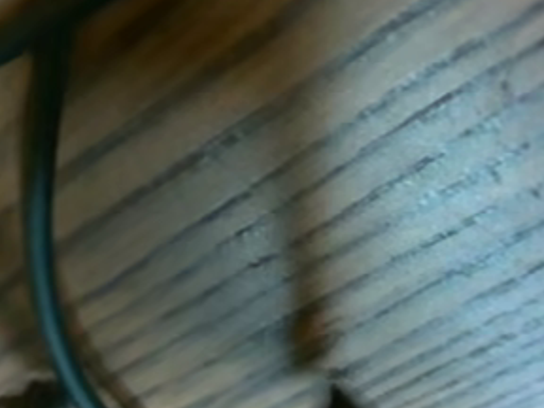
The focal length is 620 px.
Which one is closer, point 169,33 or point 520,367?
point 169,33

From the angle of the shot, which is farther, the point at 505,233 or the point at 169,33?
the point at 505,233

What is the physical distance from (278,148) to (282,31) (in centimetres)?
1.5

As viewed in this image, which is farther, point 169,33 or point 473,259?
point 473,259

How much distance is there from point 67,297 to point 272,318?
0.03 metres

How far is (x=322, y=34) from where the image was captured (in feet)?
0.23

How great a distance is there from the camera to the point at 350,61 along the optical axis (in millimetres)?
71

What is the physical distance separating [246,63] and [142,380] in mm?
59

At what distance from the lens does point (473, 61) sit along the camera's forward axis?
0.237ft

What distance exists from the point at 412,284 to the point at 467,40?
37mm

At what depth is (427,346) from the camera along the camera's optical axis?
4.00 inches

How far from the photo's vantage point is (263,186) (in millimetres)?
80

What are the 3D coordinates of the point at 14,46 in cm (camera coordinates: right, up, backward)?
(-2.9, 1.8, -6.5)

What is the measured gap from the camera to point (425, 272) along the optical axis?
9.2cm

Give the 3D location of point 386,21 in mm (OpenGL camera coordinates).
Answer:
(12, 20, -68)

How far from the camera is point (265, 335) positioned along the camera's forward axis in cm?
9.7

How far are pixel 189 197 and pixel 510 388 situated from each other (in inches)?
2.65

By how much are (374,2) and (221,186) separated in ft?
0.10

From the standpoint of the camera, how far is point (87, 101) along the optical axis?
0.231 feet

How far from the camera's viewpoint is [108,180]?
0.08 metres

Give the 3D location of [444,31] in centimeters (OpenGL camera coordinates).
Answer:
(1.9, 1.9, -7.0)
